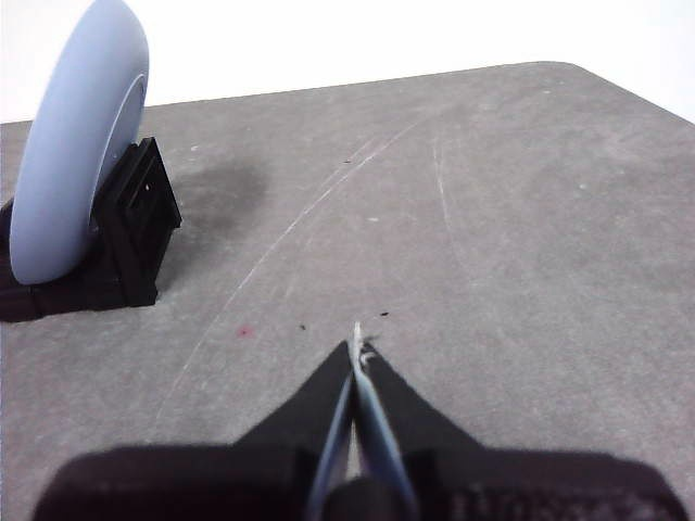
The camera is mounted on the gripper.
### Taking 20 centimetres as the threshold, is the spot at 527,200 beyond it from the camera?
yes

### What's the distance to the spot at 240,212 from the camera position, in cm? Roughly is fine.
44 centimetres

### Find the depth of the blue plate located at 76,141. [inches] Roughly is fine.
10 inches

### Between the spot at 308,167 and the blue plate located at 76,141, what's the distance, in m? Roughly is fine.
0.27 metres

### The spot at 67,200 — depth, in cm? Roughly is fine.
27 centimetres

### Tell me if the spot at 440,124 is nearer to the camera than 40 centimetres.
no

